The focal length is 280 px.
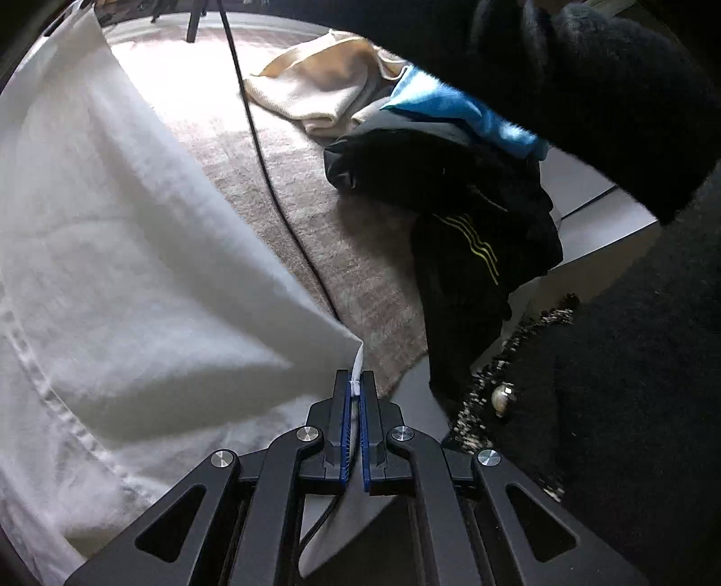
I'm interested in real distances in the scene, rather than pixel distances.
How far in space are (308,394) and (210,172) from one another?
17.1cm

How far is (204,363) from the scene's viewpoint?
0.402 ft

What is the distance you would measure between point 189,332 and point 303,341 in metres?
0.06

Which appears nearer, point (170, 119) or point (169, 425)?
point (169, 425)

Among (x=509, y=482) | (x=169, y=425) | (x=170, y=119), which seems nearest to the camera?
(x=509, y=482)

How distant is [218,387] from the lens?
12.5cm

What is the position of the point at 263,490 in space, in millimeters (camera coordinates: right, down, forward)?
(-22, 44, 52)

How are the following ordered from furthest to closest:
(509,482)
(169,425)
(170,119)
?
1. (170,119)
2. (169,425)
3. (509,482)

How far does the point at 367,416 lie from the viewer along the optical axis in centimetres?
8.9

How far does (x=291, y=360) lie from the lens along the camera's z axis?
14.2 centimetres

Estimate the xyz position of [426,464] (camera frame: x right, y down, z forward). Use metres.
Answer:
(0.018, 0.042, 0.062)

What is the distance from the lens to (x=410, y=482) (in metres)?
0.06

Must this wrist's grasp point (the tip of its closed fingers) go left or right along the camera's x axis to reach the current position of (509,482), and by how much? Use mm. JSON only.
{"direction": "right", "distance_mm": 39}

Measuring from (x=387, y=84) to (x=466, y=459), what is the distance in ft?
1.09

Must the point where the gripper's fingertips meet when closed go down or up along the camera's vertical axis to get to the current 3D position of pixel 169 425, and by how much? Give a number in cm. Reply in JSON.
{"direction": "down", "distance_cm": 2.9}

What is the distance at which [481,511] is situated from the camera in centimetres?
5.1

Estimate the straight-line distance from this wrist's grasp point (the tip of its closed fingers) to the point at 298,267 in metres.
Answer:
0.08

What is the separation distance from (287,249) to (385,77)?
0.751 feet

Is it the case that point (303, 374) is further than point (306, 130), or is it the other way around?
point (306, 130)

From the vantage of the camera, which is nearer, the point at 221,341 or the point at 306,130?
the point at 221,341

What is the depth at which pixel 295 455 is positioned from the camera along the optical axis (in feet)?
0.22

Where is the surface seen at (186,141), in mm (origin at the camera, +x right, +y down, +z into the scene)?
(-141, -133, 167)

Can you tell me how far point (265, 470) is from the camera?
58mm

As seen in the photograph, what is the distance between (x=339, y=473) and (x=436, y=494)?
0.03 m

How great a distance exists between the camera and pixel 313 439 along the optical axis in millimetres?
73

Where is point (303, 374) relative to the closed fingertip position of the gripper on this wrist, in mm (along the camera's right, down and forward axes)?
(-29, 4, 14)
